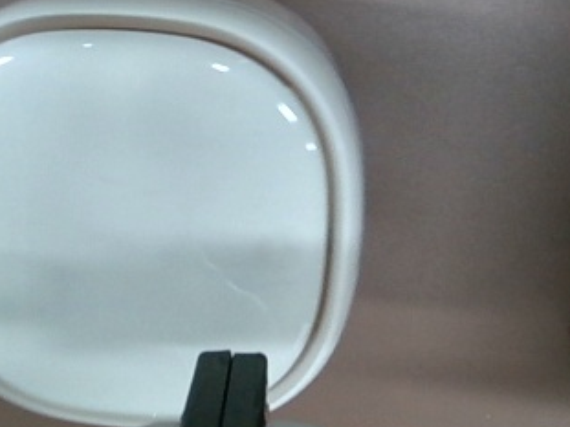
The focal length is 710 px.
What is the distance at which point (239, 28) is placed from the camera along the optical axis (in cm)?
18.8

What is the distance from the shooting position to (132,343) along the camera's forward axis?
21.5 cm

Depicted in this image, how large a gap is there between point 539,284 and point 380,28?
0.146 metres

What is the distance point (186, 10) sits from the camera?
188 mm

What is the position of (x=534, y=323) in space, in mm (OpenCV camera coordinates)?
(121, 53, 352)

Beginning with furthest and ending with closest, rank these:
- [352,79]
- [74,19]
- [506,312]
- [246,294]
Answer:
[506,312] → [352,79] → [246,294] → [74,19]

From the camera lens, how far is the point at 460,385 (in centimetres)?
36.6

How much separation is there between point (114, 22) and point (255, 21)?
39 millimetres

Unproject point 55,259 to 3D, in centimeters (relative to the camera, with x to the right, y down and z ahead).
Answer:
(-6.7, 1.3, 20.7)

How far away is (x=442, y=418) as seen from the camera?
374 mm

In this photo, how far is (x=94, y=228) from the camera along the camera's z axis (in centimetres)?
20.4

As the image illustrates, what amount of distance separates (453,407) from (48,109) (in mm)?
266

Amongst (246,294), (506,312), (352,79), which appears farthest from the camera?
(506,312)

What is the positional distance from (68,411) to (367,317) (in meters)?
0.171

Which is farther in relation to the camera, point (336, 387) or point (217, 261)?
point (336, 387)

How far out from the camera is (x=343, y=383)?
0.371 meters

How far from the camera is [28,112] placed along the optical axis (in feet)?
0.635

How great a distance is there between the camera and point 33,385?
0.222 meters

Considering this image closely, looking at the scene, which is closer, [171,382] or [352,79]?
[171,382]

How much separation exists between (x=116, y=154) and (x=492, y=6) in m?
0.187

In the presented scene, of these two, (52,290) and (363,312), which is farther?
(363,312)

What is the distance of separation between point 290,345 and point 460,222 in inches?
5.95

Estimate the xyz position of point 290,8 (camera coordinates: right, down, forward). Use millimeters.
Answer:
(2, -91, 306)
